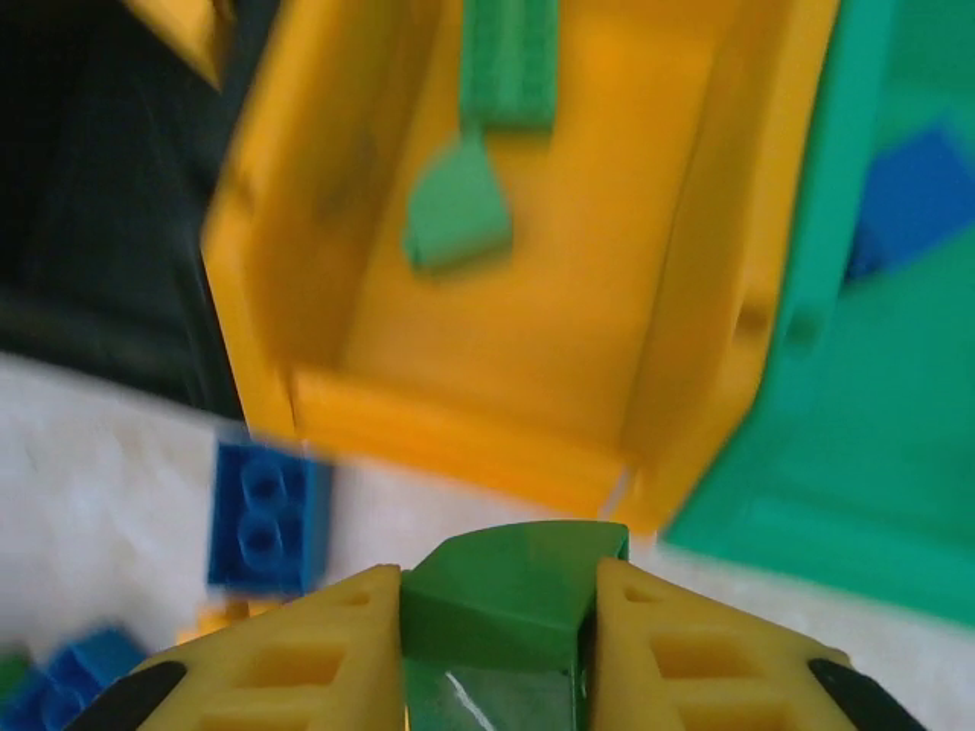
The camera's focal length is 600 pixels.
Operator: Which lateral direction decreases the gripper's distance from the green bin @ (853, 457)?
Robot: right
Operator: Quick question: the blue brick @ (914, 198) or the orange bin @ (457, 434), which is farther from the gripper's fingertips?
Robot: blue brick
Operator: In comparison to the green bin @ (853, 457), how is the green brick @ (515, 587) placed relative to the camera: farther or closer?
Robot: closer
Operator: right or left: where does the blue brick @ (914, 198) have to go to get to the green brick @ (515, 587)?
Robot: left
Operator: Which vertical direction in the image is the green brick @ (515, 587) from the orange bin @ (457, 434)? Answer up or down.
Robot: down
